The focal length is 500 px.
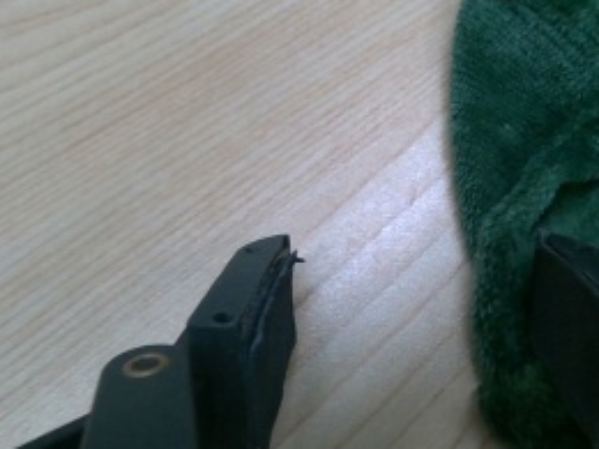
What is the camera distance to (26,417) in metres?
0.112

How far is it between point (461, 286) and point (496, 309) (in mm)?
21

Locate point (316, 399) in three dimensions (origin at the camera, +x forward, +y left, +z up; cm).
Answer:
(10.7, -0.4, -3.8)

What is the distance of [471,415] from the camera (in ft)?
0.339

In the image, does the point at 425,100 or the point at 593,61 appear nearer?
the point at 593,61

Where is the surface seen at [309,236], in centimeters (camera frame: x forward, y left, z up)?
(11.9, -0.3, -0.3)

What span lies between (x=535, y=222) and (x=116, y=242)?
9.3cm

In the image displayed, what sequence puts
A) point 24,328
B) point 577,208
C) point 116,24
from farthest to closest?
point 116,24
point 24,328
point 577,208

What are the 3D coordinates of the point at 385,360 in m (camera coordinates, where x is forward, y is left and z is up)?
(0.109, -0.019, -0.030)

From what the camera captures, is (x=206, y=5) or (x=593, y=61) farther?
(x=206, y=5)

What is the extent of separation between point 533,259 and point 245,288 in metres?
0.053

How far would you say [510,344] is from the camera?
0.090 meters

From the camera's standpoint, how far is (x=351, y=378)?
10.8 cm

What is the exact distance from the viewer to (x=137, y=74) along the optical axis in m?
0.136

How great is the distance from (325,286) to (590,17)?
0.084 meters

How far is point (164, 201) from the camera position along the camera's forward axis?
0.124 meters

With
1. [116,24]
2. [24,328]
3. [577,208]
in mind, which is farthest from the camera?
[116,24]

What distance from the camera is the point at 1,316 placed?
0.390 feet

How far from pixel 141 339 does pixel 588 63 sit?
11.6cm

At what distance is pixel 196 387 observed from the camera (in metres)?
0.072

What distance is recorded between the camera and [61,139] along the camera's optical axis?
0.132 metres

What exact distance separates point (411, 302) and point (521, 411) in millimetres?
34

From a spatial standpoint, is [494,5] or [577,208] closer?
[577,208]
